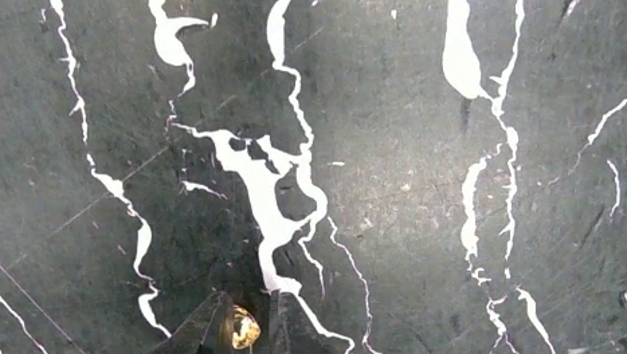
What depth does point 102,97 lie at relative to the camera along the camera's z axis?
14.2 centimetres

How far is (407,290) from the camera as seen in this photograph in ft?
0.531

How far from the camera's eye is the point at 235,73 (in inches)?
5.63

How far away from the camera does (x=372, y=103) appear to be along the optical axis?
148 millimetres

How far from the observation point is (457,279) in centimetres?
16.2

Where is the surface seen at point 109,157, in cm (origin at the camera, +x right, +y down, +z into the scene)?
(-5.2, -0.5, 14.5)

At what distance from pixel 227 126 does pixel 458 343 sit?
91 mm

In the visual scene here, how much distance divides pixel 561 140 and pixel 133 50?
10.9cm

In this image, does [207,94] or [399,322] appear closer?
[207,94]

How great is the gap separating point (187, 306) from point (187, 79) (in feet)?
0.201

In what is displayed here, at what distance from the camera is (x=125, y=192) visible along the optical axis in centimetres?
14.8

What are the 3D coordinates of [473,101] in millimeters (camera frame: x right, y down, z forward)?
(39, -18, 150)

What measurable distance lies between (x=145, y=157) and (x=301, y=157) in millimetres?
39

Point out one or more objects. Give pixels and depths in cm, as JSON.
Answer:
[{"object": "tiny gold stud", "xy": [245, 327], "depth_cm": 15.9}]

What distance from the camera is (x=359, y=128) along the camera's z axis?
149 millimetres

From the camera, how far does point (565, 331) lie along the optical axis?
0.555 feet
